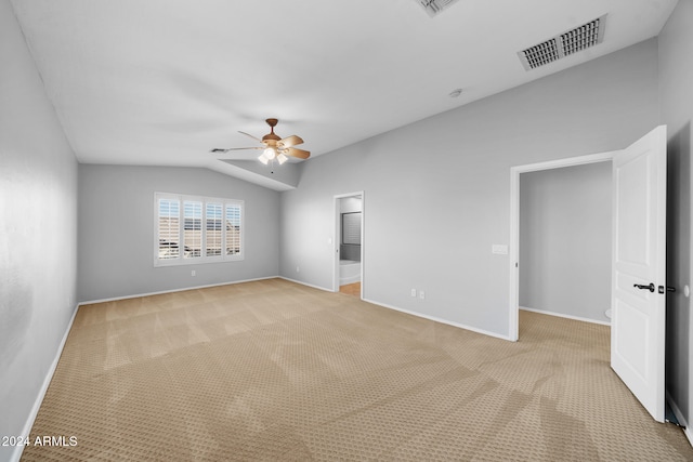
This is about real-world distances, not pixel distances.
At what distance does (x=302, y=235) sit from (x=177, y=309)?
10.3 feet

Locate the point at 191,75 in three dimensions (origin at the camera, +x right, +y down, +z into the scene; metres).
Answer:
(-1.48, -1.49, 2.68)

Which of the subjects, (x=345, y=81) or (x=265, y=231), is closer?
(x=345, y=81)

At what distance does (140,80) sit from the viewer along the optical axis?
2.67 meters

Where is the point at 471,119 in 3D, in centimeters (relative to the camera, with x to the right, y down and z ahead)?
(169, -151, 379)

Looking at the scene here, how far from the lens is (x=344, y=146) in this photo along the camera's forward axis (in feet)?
18.8

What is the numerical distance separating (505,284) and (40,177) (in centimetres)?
487

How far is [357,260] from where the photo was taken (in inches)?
319

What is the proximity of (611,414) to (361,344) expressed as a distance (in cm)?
222

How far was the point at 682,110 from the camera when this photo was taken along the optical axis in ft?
6.84

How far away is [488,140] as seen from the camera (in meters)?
3.63

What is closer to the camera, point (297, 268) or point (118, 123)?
point (118, 123)

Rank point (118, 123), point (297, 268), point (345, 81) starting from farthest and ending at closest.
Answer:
point (297, 268) > point (118, 123) > point (345, 81)

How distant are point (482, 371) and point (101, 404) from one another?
10.8 ft

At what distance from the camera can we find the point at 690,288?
1.92 meters

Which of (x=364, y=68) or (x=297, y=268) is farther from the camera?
(x=297, y=268)

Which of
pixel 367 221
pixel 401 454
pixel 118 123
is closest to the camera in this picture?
pixel 401 454

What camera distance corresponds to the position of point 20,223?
72.2 inches

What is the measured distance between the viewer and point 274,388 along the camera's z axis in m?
2.44

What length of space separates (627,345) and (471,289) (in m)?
1.57

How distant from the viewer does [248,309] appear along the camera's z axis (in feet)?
15.8

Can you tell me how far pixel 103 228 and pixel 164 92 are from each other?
400cm

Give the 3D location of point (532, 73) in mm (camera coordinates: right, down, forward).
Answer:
(2028, -1726, 3059)
